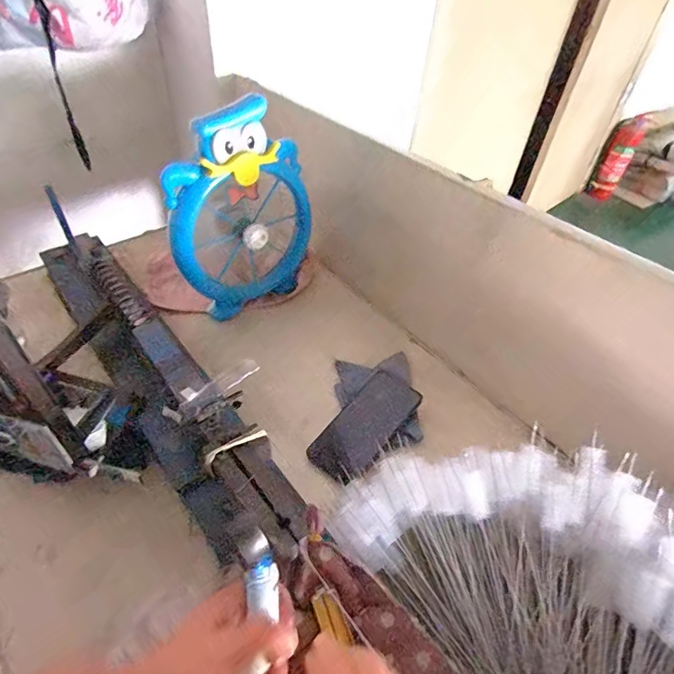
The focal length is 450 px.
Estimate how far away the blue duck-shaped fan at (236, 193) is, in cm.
67.1
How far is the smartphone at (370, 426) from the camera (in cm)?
58.9
